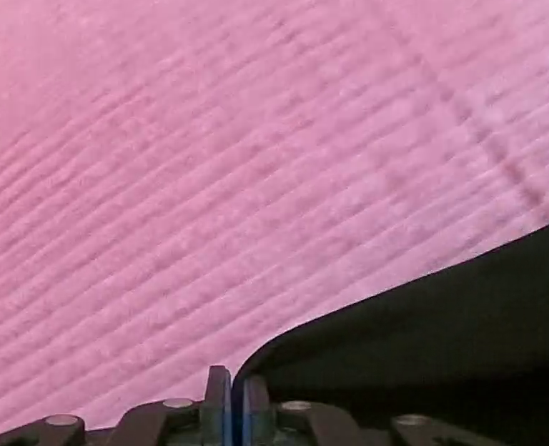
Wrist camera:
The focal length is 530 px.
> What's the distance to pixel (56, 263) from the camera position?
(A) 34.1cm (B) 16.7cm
(A) 34.1cm
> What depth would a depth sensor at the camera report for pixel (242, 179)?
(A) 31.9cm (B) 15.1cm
(A) 31.9cm
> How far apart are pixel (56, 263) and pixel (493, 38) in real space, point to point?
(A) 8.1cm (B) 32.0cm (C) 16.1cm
(B) 32.0cm
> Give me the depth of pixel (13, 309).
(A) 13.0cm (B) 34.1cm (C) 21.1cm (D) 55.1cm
(B) 34.1cm
